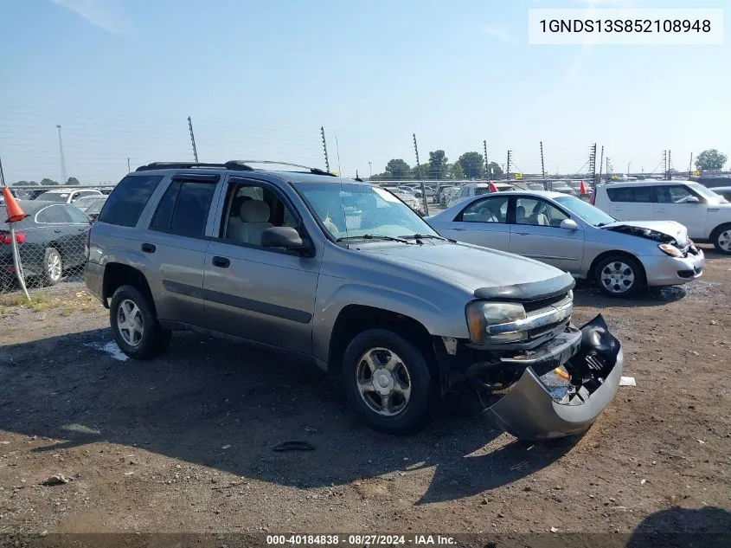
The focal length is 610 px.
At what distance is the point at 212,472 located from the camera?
3855 mm

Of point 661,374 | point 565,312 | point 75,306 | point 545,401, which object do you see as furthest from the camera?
point 75,306

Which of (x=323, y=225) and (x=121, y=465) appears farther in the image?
(x=323, y=225)

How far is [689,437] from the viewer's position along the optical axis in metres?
4.26

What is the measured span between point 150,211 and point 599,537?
15.6ft

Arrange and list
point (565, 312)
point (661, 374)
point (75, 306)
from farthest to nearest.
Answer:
point (75, 306), point (661, 374), point (565, 312)

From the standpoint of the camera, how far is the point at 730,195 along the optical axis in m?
16.6

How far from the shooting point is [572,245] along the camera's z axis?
30.7 ft

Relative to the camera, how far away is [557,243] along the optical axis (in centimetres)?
948

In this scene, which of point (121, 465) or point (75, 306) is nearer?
point (121, 465)

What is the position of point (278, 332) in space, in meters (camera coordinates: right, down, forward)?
(-0.68, 0.47, 4.85)

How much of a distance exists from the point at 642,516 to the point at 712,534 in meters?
0.33

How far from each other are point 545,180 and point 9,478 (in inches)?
782

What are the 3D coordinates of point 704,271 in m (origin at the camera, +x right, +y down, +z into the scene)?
(6.36, -0.05, 11.49)

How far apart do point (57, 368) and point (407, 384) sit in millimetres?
3816

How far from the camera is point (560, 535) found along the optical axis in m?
3.14

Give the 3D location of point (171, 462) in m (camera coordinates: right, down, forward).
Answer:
(-1.26, 1.23, 4.00)

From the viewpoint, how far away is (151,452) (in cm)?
416

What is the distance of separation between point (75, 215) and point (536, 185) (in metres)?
19.9

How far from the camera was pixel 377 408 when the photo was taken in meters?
4.35

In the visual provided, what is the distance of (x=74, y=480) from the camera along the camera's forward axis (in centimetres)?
378

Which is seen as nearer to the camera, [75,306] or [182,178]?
[182,178]

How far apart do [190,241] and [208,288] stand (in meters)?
0.51
